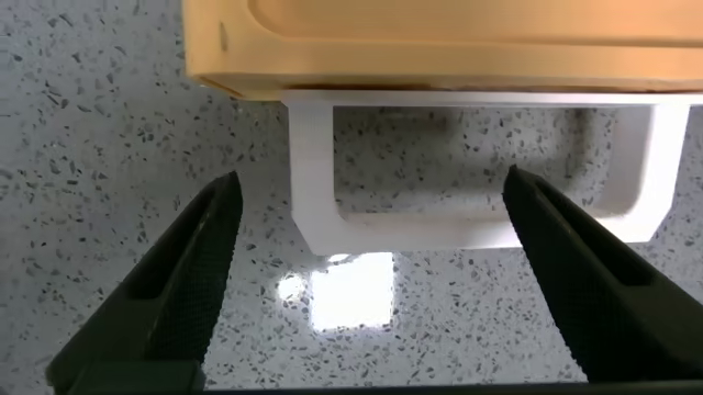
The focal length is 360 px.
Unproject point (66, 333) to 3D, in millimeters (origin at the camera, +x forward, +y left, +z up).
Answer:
(162, 128, -63)

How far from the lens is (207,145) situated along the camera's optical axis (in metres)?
0.155

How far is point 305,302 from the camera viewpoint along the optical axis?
17.2 centimetres

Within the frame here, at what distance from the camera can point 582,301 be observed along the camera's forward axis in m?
0.080

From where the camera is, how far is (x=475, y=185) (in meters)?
0.171

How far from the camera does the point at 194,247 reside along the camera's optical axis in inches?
3.33

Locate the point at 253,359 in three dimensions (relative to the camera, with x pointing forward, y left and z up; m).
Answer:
(0.175, 0.045, -0.081)

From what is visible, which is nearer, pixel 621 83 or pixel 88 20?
pixel 621 83

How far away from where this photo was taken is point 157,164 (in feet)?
0.504

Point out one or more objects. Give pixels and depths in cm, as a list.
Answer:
- handle (461,228): 12.9 cm

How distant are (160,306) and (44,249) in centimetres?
12.9

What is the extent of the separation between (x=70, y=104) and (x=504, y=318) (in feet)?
0.744

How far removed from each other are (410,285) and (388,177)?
5.6 centimetres

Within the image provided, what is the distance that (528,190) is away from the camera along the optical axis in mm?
103

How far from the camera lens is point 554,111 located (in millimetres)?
169

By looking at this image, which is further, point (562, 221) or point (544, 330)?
point (544, 330)

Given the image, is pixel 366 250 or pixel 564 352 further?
pixel 564 352

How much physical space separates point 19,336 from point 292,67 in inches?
7.22
